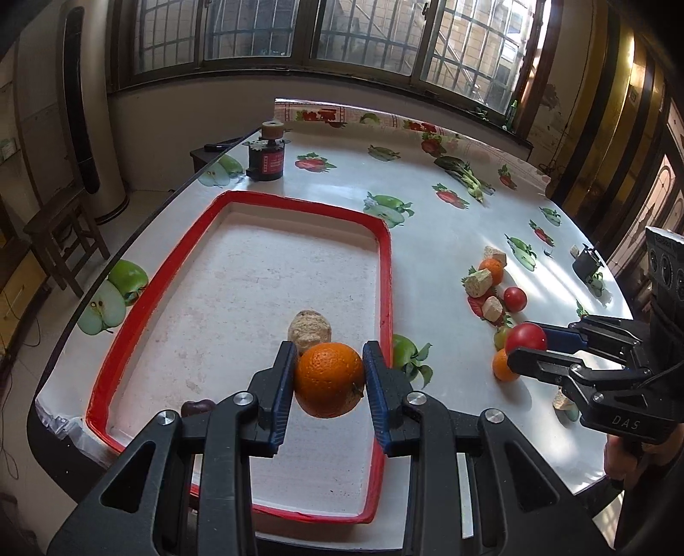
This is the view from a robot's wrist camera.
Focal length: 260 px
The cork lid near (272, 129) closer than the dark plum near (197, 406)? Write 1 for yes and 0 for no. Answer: 0
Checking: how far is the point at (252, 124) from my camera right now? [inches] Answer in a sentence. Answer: The range from the camera to the point at (252, 124) is 50.3 inches.
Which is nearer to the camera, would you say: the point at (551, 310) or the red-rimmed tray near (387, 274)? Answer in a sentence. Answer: The nearer to the camera, of the point at (551, 310) and the red-rimmed tray near (387, 274), is the red-rimmed tray near (387, 274).
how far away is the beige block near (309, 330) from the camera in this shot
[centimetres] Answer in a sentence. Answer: The z-distance from the camera to the beige block near (309, 330) is 19.2 centimetres.
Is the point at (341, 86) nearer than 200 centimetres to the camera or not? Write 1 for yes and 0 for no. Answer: 1
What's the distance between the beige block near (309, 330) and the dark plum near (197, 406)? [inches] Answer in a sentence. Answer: The distance from the beige block near (309, 330) to the dark plum near (197, 406) is 3.9 inches.
